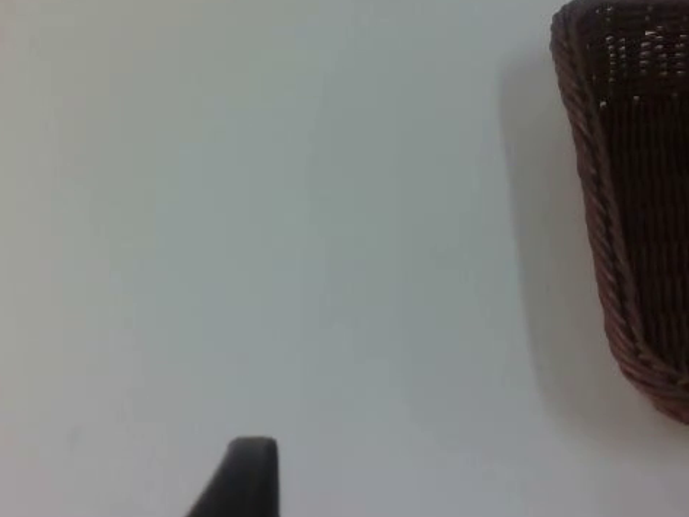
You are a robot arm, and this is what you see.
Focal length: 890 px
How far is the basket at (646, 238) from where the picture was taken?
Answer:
about 51.0 centimetres
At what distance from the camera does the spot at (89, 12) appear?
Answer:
about 67.9 centimetres
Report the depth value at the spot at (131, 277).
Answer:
about 50.9 centimetres
